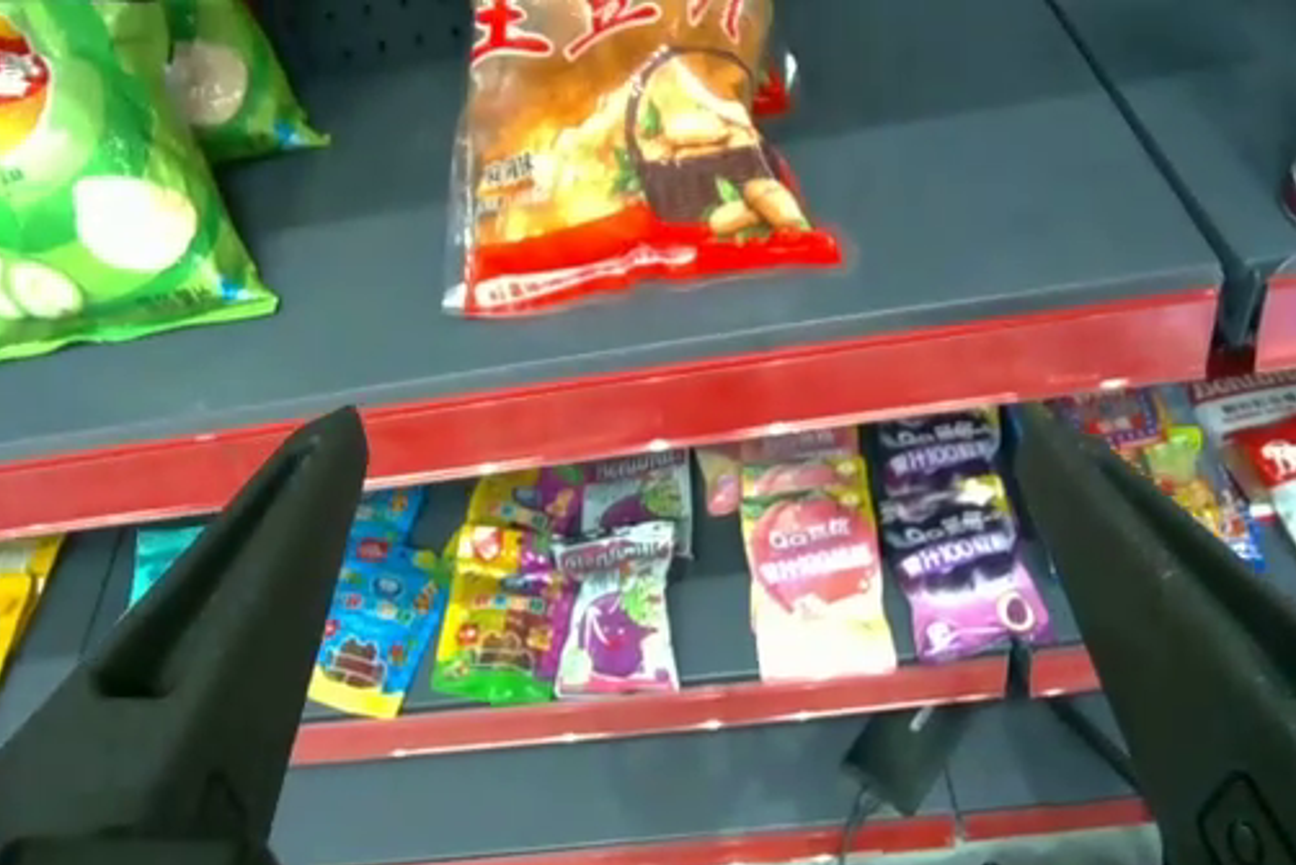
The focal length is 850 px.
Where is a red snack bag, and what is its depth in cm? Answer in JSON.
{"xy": [620, 176], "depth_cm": 37.1}
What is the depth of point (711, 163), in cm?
36.7
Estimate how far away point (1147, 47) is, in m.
0.44
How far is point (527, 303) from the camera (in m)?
0.40
